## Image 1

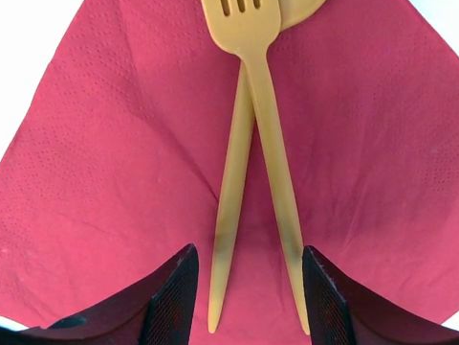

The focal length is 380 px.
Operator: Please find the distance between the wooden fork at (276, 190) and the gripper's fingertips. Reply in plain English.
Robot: Distance from the fingertips to the wooden fork at (276, 190): 2.9 cm.
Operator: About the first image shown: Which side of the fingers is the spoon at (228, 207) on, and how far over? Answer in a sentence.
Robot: To line the gripper up with the spoon at (228, 207), it needs to move 0.8 cm left.
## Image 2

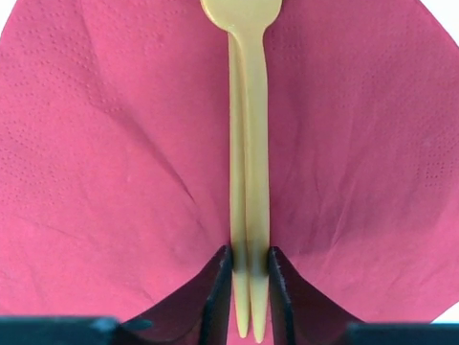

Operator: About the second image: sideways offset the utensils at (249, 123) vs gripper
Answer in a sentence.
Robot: Lining my fingers up with the utensils at (249, 123) takes a sideways move of 0.1 cm right.
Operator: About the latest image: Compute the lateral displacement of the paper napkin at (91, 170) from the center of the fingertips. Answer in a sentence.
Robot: The left/right displacement of the paper napkin at (91, 170) relative to the tool tip is 5.4 cm left.
